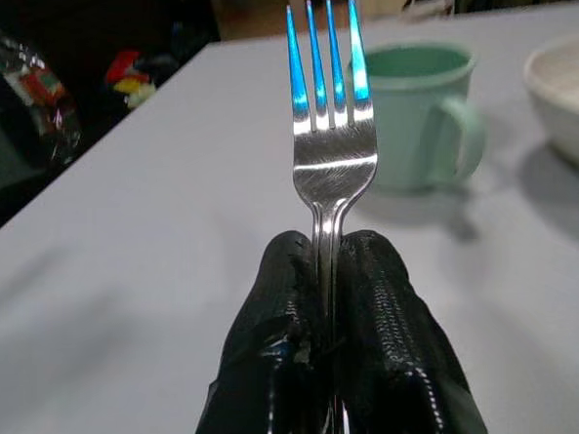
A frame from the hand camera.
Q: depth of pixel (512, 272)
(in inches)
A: The camera is 8.1in from pixel (512, 272).
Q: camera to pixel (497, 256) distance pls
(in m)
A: Its depth is about 0.216m.
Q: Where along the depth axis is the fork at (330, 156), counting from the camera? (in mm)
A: Roughly 114mm.
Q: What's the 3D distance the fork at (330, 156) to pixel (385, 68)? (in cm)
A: That's roughly 18.2cm.
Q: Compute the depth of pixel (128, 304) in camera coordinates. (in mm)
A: The camera is 231mm from pixel (128, 304).
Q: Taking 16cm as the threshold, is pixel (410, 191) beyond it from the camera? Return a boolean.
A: True
